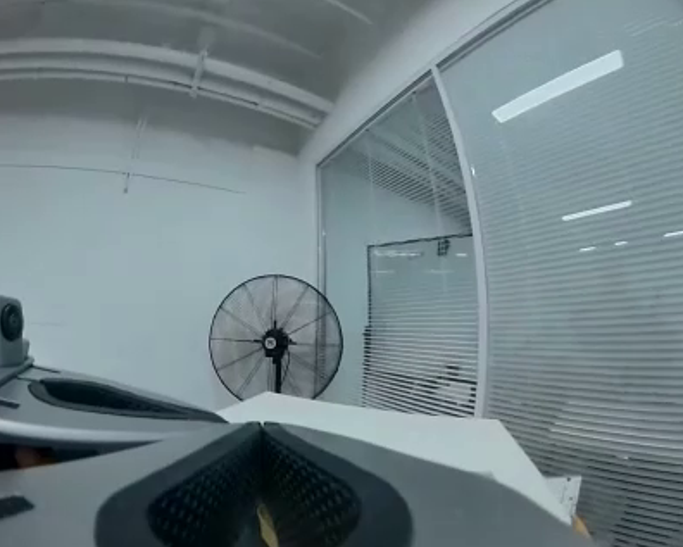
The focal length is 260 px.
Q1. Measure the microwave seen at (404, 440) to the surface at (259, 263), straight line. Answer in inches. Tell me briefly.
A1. It's about 66.6 inches.

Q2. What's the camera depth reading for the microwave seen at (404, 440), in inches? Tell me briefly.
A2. Somewhere near 11.7 inches.

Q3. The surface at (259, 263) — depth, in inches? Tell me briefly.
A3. It's about 71.7 inches away.

